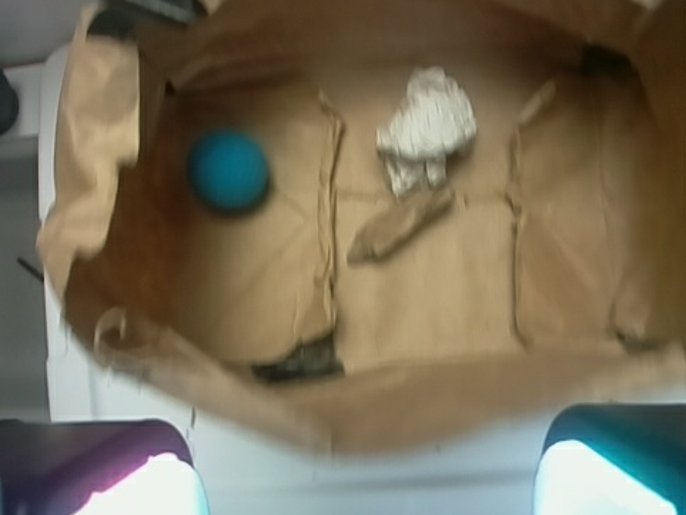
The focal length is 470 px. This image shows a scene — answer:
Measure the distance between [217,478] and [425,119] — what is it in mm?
227

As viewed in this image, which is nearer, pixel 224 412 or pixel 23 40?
pixel 224 412

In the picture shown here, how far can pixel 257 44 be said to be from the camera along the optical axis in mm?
260

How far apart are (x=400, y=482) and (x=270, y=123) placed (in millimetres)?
217

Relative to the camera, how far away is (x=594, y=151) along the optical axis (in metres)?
0.26

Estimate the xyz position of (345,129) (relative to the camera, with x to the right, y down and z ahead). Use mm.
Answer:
(2, -73, 273)

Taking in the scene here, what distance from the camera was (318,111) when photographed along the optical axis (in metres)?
0.27

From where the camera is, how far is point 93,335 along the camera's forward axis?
0.437ft

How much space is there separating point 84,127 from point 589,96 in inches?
10.02

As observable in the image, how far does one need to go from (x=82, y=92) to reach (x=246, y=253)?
12.6 centimetres

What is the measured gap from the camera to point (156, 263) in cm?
26.2

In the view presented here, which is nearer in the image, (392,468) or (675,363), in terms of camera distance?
(675,363)

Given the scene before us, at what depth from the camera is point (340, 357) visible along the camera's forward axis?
0.863 ft

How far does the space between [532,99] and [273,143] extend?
0.15 m

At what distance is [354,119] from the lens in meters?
0.27

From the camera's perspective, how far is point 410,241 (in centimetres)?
26.6

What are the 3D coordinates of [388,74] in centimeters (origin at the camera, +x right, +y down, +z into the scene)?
(2.6, -10.5, 27.4)

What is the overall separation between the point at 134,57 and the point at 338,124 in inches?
5.16

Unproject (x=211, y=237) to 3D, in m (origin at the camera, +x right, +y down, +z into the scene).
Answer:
(-0.074, -0.011, 0.268)

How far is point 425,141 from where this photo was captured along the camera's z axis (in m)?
0.23
